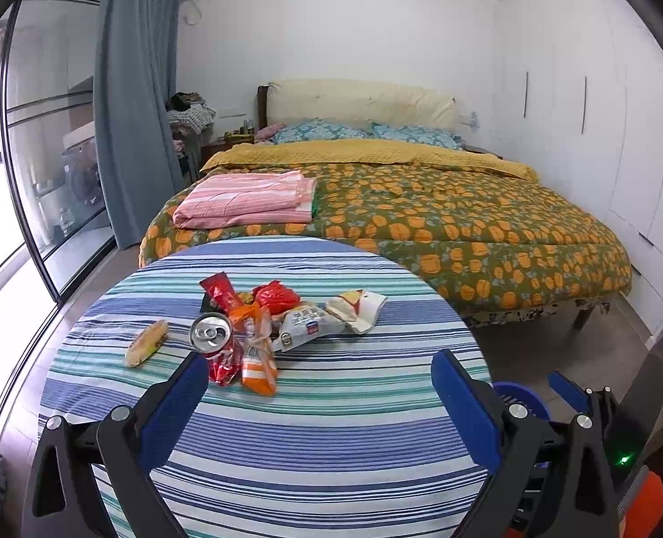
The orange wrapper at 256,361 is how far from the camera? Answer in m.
0.279
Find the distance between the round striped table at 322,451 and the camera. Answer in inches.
9.0
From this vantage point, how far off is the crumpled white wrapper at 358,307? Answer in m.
0.392
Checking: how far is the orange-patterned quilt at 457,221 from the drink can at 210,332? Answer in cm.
63.6
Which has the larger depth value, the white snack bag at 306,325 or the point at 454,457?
white snack bag at 306,325
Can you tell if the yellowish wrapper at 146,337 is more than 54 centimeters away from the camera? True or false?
false
